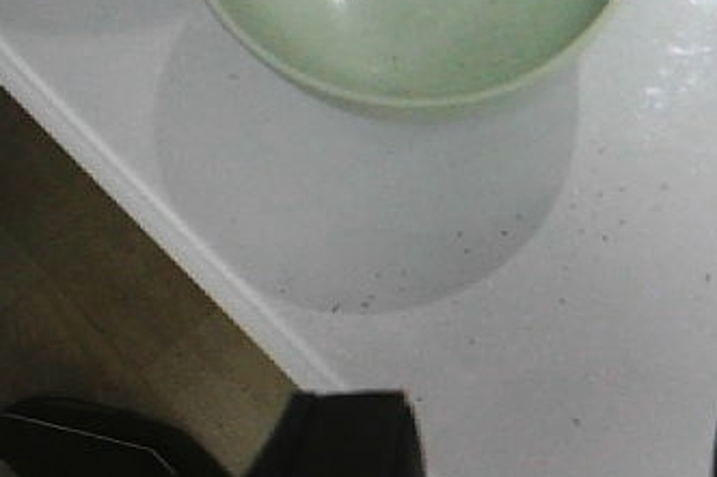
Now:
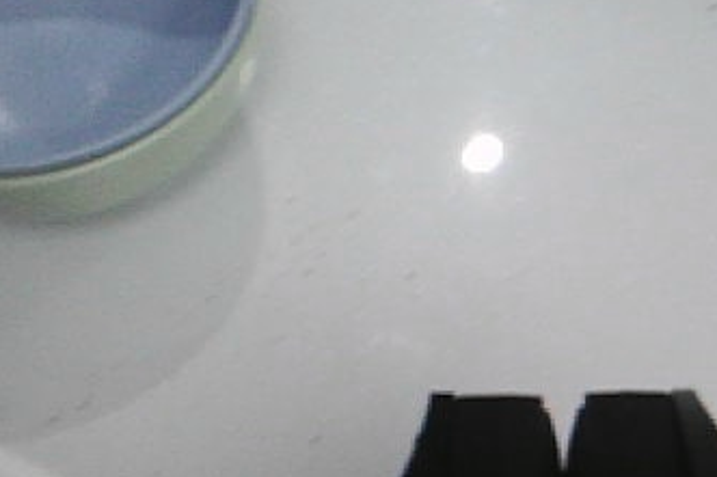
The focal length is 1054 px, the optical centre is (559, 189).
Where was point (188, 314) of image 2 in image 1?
[477, 241]
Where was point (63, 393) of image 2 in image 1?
[345, 285]
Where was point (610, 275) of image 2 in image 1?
out of view
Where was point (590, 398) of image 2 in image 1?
on the gripper
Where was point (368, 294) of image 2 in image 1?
[657, 281]
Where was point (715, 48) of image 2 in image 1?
out of view
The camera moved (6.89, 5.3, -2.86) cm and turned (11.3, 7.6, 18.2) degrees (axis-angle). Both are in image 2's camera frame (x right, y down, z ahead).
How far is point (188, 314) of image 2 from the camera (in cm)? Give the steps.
Match in image 1: (477, 241)
Lens distortion: small
Without the rotation = (477, 241) rotated by (-11.3, -7.6, -18.2) degrees = (387, 501)
Disparity in x = 387 - 188 = 199 px
Pixels from centre = 387 - 559 = -172 px
Depth = (focal length × move right - pixels from centre × move ahead) / disparity = (1054 × 6.89 - (-172) × (-2.86)) / 199 = (7262.06 - 491.92) / 199 = 6770.14 / 199 = 34.0 cm
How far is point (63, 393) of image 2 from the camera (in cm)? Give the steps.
Match in image 1: (345, 285)
Lens distortion: small
Without the rotation = (345, 285) rotated by (-11.3, -7.6, -18.2) degrees = (262, 597)
Disparity in y = 597 - 393 = 204 px
Pixels from centre = 597 - 189 = 408 px
Depth = (focal length × move down - pixels from centre × move ahead) / disparity = (1054 × 5.3 - 408 × (-2.86)) / 204 = (5586.2 - (-1166.88)) / 204 = 6753.08 / 204 = 33.1 cm
